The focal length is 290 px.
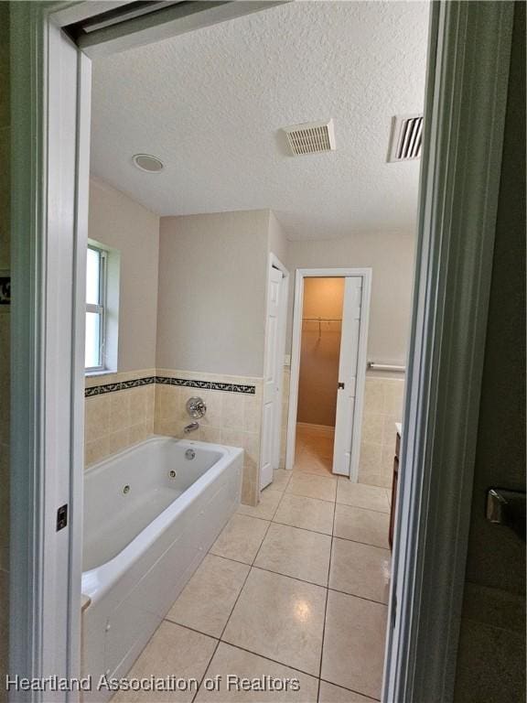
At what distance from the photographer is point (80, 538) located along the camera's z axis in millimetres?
854

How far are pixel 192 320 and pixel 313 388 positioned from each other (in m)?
2.70

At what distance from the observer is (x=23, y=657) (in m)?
0.77

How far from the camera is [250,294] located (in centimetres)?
238

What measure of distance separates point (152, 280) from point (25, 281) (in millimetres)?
1930

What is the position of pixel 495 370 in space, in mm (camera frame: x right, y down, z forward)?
(360, 29, 446)

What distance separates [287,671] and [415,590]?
4.10 feet

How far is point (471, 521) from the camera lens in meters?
0.46

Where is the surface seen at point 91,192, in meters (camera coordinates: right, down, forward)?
(-1.12, -1.04, 1.88)

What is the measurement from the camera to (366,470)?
293 centimetres

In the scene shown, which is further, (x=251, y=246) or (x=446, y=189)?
(x=251, y=246)

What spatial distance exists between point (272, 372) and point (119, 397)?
1304 mm

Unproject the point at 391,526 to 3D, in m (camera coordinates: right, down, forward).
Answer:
(0.84, 1.15, 1.89)

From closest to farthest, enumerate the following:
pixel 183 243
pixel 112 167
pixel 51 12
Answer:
pixel 51 12
pixel 112 167
pixel 183 243

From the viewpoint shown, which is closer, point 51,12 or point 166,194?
point 51,12

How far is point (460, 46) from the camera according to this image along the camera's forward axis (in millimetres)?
431

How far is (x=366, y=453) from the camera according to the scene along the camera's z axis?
2.92 m

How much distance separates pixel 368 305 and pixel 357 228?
2.40 feet

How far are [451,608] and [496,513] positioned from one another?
0.18 meters

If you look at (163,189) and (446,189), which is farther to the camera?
(163,189)

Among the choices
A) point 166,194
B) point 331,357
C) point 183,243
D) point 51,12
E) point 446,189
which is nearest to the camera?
point 446,189

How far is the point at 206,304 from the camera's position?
2504mm

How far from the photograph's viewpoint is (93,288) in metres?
2.16
